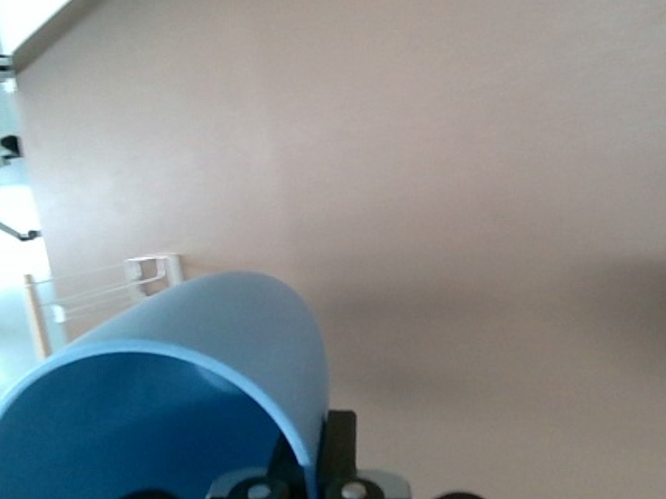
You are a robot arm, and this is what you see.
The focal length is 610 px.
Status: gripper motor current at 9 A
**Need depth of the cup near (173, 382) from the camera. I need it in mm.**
about 216 millimetres

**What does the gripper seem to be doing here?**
Holding a blue cup

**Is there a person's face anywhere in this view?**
No

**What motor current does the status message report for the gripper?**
The gripper motor current is 9 A.

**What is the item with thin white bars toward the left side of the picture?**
A white rack

